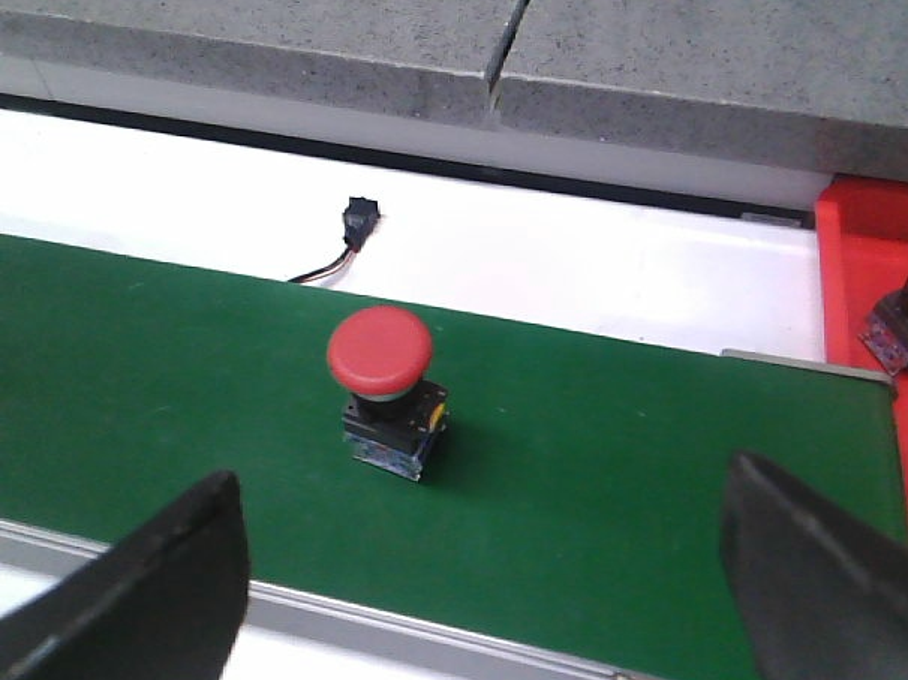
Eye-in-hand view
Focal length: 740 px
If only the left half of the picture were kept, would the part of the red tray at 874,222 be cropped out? yes
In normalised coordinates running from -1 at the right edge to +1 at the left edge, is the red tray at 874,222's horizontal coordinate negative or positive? negative
